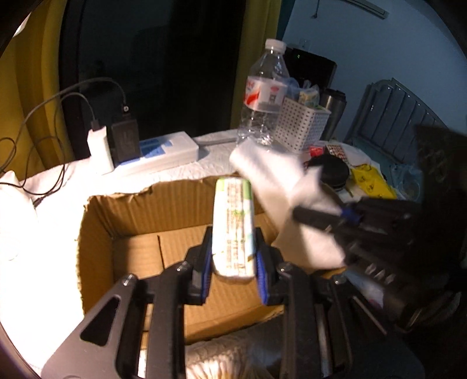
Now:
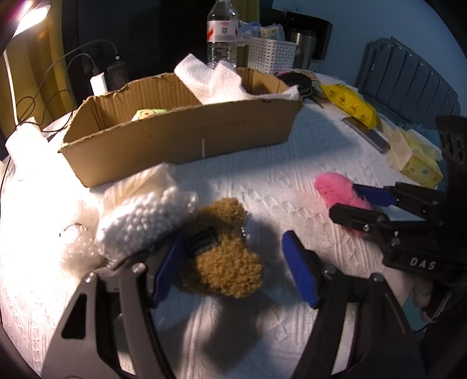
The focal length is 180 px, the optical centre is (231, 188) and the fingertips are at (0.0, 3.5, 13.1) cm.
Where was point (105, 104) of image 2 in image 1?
[115, 208]
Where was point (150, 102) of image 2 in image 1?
[182, 210]
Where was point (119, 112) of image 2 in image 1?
[138, 219]
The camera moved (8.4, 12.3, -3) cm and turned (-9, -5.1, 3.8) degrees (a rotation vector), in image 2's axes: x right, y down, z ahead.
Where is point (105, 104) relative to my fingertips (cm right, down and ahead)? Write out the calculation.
In image 1: (115, 208)
Lens distortion: too large to triangulate
Depth ≈ 18.9 cm
Right of the camera ≈ -18.2 cm
Down from the camera ≈ -12.1 cm
Offset = (right, down, depth) − fingertips = (-18.2, -12.1, 18.9) − (0.0, 3.5, 13.1) = (-18.2, -15.6, 5.8) cm
Is that point where the fingertips would close? no
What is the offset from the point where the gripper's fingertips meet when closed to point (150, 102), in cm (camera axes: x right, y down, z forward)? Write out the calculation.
In image 1: (182, 210)
Lens distortion: too large to triangulate
Depth ≈ 22.0 cm
Right of the camera ≈ -11.8 cm
Down from the camera ≈ -12.5 cm
Offset = (right, down, depth) − fingertips = (-11.8, -12.5, 22.0) − (0.0, 3.5, 13.1) = (-11.8, -16.0, 8.9) cm
Is that point where the fingertips would close? no
